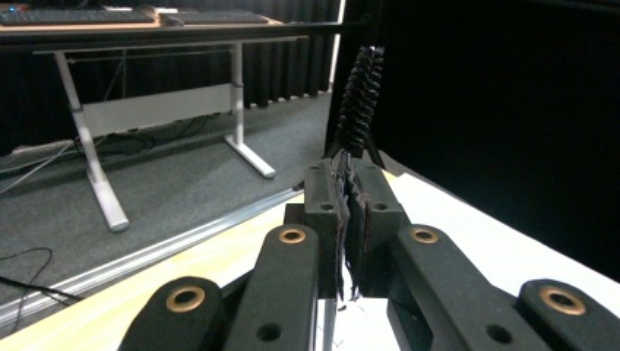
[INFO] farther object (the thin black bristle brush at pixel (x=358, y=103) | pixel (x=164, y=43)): pixel (x=164, y=43)
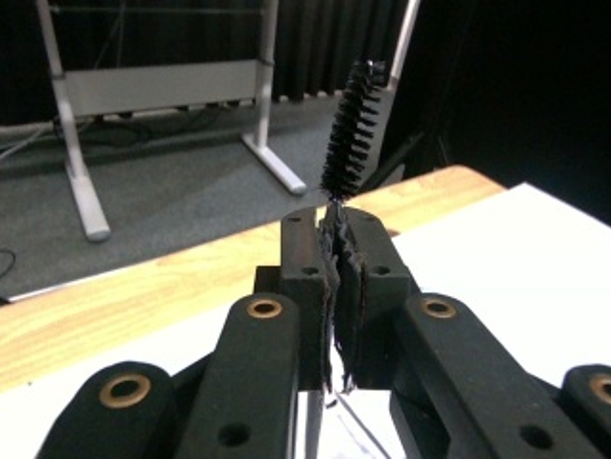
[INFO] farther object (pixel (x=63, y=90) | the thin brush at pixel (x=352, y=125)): pixel (x=63, y=90)
